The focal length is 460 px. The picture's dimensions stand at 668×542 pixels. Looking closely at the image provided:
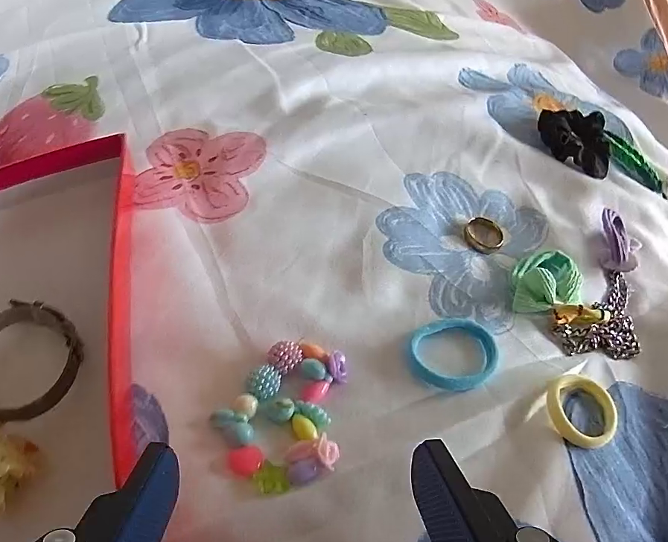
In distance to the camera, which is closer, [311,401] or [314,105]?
[311,401]

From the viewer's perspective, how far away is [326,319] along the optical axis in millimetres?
197

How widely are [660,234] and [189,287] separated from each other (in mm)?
326

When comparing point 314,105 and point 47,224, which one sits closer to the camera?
point 47,224

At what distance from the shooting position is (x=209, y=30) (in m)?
0.352

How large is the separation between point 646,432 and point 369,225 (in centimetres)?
17.5

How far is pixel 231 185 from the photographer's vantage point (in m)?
0.242

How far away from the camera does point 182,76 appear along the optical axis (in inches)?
11.68

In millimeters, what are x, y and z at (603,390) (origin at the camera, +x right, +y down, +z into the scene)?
(126, 50, 181)

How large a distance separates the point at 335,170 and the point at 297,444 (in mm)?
155

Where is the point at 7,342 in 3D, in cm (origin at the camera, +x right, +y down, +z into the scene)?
(-14.7, 2.8, 16.8)

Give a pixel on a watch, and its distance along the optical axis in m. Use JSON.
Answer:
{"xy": [24, 362], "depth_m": 0.163}

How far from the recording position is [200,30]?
13.73 inches

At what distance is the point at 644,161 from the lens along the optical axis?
13.00 inches

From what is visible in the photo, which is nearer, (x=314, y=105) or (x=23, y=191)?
(x=23, y=191)

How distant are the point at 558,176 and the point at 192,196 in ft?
0.773

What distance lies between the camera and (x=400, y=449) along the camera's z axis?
0.520ft

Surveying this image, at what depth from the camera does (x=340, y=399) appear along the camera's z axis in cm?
17.3
